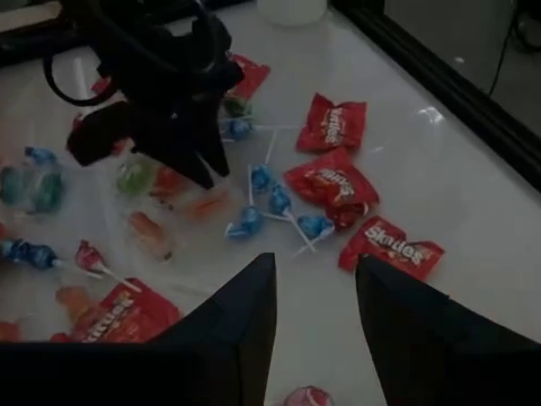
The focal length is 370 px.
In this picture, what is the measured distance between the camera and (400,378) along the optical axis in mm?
75

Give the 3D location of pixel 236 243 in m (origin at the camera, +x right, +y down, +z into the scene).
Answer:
(-0.032, 0.038, 0.352)

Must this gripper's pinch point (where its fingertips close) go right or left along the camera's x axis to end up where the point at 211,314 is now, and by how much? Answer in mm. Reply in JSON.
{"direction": "left", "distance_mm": 26}

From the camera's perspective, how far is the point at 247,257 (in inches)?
13.47

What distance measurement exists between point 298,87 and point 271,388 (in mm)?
356

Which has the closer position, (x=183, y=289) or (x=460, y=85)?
(x=183, y=289)

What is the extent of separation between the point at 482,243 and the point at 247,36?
0.433m

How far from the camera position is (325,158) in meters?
0.394

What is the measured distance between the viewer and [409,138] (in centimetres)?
41.3

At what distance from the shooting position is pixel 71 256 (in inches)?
14.00

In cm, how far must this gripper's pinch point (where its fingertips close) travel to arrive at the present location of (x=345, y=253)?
22.6

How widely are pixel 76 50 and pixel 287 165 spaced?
15.84 inches

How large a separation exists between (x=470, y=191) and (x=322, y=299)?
0.193 metres

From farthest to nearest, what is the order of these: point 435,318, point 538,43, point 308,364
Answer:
point 538,43 > point 308,364 > point 435,318

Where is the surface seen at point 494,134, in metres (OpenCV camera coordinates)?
(0.245, -0.075, 0.391)

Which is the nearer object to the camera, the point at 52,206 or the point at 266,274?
the point at 266,274

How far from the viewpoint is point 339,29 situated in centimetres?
55.1

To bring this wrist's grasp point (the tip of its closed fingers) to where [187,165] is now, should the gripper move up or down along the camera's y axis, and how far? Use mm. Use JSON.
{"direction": "up", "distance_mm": 54}

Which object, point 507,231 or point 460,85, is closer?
point 507,231

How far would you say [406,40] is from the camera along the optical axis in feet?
1.635

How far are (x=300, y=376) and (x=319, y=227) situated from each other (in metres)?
0.126

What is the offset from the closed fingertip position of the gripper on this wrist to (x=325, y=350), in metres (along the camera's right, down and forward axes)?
(0.029, 0.098, 0.181)

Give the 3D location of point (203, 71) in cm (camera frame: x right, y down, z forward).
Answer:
(-5.7, -11.2, 31.5)

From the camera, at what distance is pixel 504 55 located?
178.2 cm

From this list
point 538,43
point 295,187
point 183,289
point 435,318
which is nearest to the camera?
point 435,318

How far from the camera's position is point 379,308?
8.5cm

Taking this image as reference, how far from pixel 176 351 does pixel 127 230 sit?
1.180 ft
